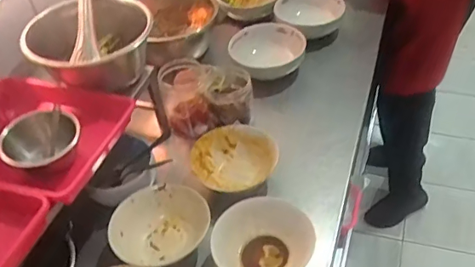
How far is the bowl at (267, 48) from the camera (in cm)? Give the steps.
Endpoints: (227, 51), (305, 51)
Real span ≈ 17.9 cm
Apparent span = 305 - 227 = 78 px
Focal length ≈ 490 px
Distance = focal length · real span / apparent span = 490 · 17.9 / 78 = 112.4 cm
